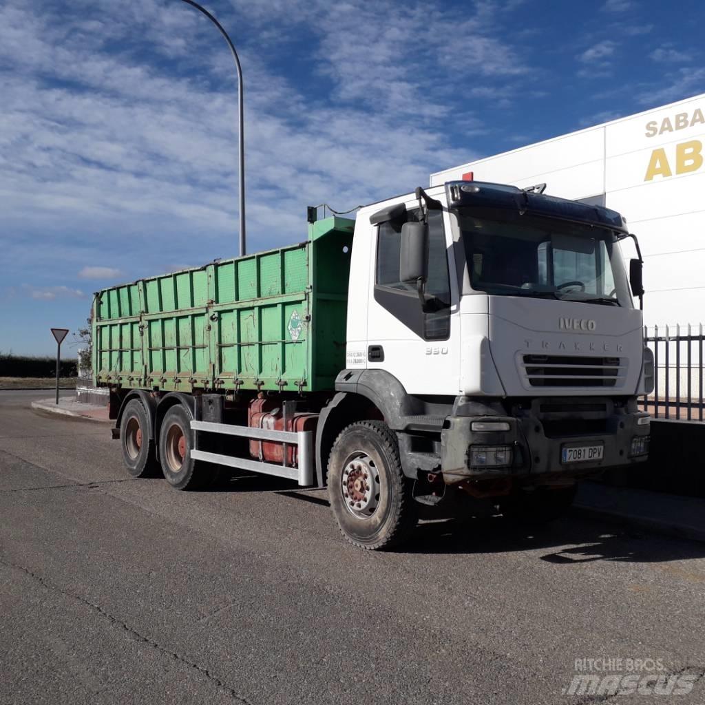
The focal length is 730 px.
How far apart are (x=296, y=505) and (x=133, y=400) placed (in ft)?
12.0

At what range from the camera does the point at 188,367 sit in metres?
9.45

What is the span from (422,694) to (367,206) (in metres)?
4.28

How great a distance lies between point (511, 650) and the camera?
3.96 metres

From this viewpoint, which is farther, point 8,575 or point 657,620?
point 8,575

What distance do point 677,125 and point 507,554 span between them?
1131cm

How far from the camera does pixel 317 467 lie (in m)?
6.80

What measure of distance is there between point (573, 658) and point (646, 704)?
0.53 meters

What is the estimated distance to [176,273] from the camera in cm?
971

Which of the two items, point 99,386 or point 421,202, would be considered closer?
point 421,202

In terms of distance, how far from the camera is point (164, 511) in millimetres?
7684

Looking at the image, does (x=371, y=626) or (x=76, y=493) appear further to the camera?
(x=76, y=493)

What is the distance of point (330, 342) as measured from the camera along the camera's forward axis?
289 inches

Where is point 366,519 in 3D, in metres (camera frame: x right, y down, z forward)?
(0.12, 1.39, 6.06)

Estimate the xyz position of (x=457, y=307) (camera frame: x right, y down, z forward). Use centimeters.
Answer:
(79, -34, 545)

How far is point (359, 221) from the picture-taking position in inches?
260

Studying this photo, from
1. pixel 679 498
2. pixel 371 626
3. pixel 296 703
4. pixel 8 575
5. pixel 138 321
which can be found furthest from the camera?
pixel 138 321

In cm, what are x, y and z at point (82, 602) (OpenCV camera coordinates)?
(-175, 162, 471)

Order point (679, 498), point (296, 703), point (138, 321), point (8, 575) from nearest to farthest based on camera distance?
point (296, 703) → point (8, 575) → point (679, 498) → point (138, 321)

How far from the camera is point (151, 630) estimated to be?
13.8 feet

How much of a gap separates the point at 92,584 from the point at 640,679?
11.6ft

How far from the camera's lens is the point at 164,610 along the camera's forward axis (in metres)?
4.55

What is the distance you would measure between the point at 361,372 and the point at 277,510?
227 cm
